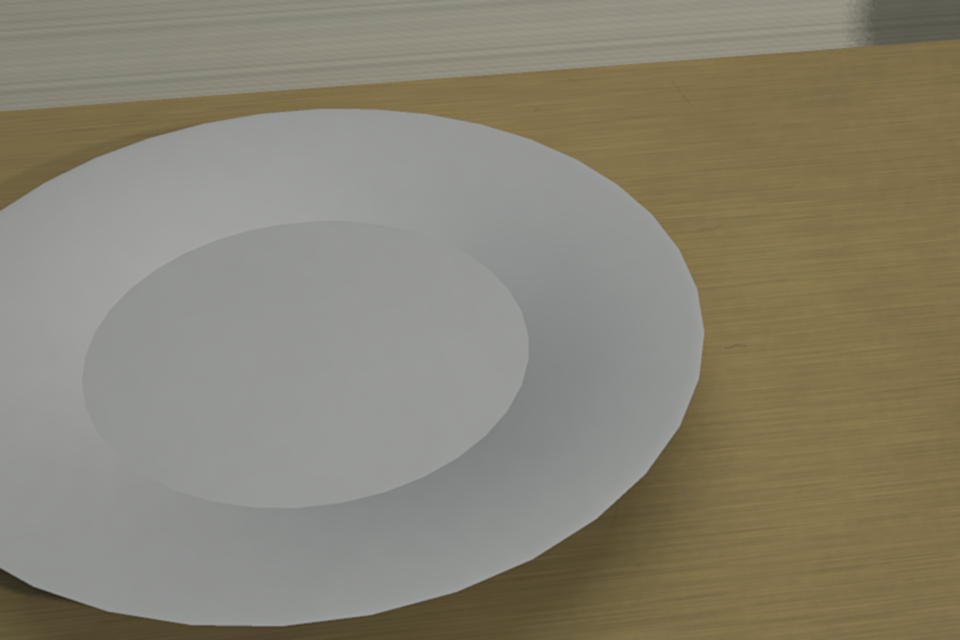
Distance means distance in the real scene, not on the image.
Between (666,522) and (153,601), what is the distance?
11.1 cm

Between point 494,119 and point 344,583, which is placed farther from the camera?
point 494,119

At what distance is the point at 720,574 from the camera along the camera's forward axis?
282 mm

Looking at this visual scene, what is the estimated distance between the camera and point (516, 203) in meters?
0.37

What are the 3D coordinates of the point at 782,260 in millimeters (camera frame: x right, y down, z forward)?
(84, -17, 370)

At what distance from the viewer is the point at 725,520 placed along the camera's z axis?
0.29 metres

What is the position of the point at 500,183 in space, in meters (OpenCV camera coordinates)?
(0.006, -0.039, 0.380)

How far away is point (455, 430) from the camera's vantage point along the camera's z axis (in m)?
0.31

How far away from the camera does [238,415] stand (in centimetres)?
31.7

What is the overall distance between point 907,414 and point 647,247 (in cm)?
7.8

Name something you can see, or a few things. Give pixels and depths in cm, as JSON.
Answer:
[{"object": "plate", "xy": [326, 365], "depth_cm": 33.1}]

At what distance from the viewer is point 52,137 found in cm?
42.7

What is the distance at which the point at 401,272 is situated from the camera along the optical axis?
1.184 ft

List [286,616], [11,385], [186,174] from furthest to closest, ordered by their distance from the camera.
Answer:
1. [186,174]
2. [11,385]
3. [286,616]

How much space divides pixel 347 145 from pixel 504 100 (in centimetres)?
6.9

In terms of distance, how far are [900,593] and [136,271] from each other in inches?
8.30

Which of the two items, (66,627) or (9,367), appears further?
(9,367)

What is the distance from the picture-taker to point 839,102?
1.436 feet
